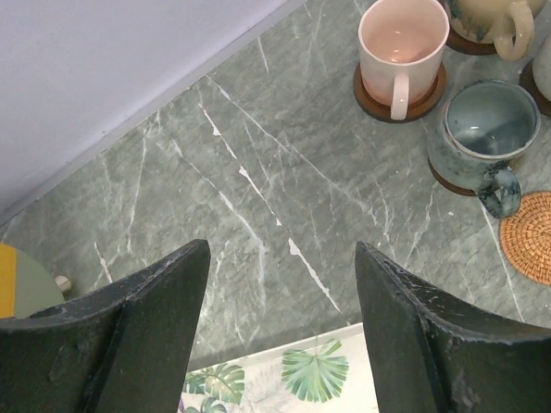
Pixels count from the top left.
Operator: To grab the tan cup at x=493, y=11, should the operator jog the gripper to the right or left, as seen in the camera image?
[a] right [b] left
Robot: [a] right
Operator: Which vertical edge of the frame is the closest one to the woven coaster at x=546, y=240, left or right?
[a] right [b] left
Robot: [a] right
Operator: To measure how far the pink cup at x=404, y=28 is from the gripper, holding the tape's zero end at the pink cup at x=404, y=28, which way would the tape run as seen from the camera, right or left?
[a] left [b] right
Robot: [a] left
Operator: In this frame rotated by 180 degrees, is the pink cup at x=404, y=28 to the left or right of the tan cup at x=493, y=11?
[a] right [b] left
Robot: [a] right
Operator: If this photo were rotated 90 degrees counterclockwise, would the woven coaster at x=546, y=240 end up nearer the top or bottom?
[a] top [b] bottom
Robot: [a] top
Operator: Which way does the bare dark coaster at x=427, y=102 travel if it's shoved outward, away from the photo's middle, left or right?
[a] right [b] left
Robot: [a] right
